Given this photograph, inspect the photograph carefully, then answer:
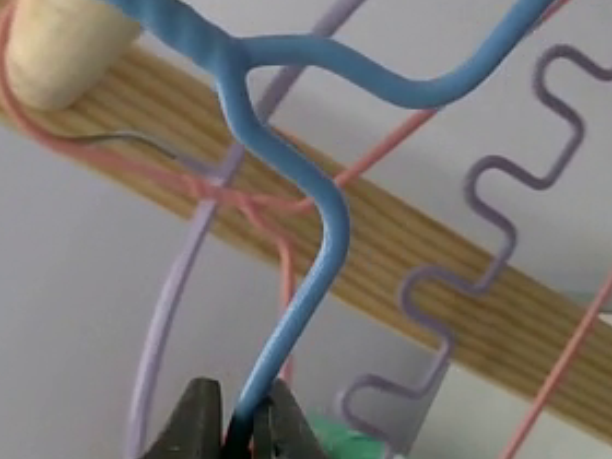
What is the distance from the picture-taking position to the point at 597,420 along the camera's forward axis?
383 millimetres

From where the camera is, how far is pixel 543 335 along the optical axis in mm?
367

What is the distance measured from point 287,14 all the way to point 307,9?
2.4 cm

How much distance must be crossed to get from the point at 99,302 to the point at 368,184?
0.654 metres

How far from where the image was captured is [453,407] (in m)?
0.967

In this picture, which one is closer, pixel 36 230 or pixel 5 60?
pixel 5 60

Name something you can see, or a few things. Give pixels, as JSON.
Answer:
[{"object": "blue wire hanger", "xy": [333, 228]}]

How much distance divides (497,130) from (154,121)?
43.3 cm

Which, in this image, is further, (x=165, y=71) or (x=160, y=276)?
(x=160, y=276)

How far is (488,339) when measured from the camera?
1.174ft

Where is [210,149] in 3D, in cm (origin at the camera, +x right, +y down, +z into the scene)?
(-3.4, -2.8, 30.7)

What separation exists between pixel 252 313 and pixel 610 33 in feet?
1.930

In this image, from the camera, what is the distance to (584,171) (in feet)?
2.217

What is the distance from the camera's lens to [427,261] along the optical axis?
1.132ft

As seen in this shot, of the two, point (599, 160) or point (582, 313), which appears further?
point (599, 160)

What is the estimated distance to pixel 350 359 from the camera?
3.465 feet

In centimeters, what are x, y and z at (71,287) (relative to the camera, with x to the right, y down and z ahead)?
(-25.6, 6.3, 91.9)

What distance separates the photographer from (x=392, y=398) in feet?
3.454
